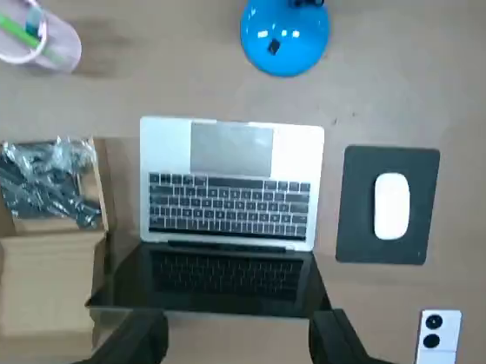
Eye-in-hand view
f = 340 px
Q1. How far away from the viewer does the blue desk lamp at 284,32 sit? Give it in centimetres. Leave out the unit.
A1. 52.5

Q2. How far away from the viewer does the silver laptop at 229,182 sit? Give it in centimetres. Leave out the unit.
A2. 57.1

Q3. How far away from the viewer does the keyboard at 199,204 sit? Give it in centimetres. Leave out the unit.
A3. 57.8

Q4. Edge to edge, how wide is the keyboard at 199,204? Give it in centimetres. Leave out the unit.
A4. 9.7

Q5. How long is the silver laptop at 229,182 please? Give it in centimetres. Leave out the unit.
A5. 30.6

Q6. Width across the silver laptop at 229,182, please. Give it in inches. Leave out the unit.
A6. 8.2

